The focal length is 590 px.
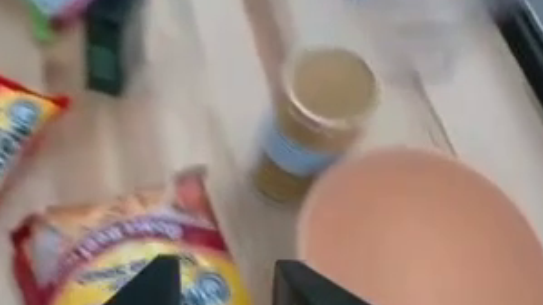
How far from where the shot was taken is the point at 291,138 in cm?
35.3

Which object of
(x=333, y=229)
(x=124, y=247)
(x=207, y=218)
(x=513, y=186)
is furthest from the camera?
(x=513, y=186)

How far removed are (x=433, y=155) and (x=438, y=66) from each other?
0.168 metres

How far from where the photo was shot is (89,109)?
430mm

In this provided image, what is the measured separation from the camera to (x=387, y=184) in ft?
1.307

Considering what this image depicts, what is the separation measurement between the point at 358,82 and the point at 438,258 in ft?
0.448

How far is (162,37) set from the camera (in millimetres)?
482

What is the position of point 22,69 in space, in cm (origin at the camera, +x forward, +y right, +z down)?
(43.4, -19.2, -6.4)

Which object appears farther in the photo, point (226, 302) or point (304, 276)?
point (226, 302)

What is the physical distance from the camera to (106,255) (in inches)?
12.68

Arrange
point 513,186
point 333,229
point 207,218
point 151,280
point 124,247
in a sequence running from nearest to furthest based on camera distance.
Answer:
point 151,280
point 124,247
point 207,218
point 333,229
point 513,186

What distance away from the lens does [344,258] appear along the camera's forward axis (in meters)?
0.402

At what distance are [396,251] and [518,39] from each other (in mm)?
254

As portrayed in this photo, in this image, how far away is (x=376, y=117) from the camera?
0.490 metres

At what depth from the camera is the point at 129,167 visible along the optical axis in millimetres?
413

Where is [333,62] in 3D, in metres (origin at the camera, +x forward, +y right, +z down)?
(0.360, 0.035, -0.052)

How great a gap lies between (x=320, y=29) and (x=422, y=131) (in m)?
0.121

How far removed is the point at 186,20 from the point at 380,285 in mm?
263

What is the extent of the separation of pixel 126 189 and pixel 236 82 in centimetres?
13.1

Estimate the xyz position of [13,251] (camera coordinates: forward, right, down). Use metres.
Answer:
(0.360, -0.168, 0.064)

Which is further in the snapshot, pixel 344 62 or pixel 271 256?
pixel 271 256

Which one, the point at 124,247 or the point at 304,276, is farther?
the point at 124,247

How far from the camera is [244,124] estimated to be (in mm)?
456
